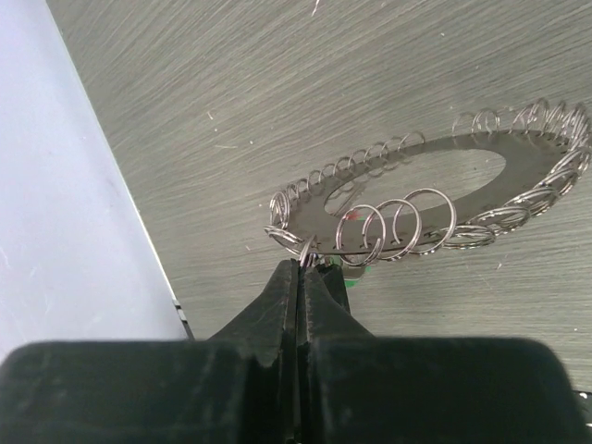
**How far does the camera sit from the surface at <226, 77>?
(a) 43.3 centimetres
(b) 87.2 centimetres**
a

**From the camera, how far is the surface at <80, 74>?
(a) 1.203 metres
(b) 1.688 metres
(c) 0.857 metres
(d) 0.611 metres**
d

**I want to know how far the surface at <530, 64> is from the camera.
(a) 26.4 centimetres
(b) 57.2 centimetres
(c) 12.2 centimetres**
a

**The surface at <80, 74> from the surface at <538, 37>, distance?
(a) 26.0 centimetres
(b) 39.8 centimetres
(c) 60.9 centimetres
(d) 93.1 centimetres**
c

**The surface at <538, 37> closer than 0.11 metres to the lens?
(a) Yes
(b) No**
b

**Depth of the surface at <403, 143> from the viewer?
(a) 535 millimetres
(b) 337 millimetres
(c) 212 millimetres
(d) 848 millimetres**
b

